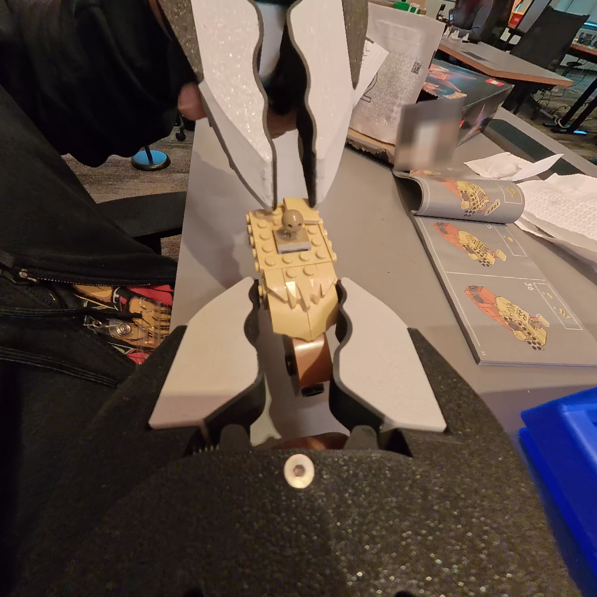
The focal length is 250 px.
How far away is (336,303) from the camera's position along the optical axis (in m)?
0.118

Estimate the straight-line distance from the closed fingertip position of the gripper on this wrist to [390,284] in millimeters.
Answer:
131

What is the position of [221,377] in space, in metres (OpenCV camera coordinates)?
(-0.022, 0.023, 0.073)

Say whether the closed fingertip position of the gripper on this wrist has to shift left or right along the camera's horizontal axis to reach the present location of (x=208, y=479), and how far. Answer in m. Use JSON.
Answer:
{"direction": "left", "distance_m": 0.017}

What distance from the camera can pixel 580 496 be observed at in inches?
4.91

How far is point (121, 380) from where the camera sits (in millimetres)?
171

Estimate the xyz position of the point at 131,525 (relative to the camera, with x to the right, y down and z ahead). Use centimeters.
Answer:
(-2.8, 3.8, 4.2)

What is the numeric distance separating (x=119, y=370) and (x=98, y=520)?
0.505 feet

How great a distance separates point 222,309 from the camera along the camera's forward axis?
10.1cm

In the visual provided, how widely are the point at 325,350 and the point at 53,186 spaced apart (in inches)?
8.99

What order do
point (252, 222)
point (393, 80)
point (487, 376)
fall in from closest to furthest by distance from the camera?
point (252, 222), point (487, 376), point (393, 80)

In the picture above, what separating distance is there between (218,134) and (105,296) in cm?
15.5

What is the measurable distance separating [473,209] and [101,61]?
386 millimetres

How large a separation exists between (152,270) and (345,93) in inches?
8.59

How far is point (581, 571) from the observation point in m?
0.134

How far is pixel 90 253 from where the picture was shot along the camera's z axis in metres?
0.190

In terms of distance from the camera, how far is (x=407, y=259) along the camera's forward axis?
0.265m

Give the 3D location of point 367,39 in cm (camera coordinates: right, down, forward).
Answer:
(10.1, -37.9, 36.7)

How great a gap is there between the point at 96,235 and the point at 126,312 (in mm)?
67

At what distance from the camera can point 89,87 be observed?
21.5 centimetres

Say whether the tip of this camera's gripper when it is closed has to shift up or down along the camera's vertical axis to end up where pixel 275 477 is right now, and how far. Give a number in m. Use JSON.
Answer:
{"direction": "down", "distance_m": 0.044}

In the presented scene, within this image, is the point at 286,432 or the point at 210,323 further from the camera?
the point at 286,432

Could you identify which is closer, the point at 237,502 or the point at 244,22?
the point at 237,502

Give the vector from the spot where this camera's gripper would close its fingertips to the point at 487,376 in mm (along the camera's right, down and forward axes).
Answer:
(148, 70, 52)

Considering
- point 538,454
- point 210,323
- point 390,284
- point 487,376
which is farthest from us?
point 390,284

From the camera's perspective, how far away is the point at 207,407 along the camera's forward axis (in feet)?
0.213

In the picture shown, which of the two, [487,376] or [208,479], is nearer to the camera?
[208,479]
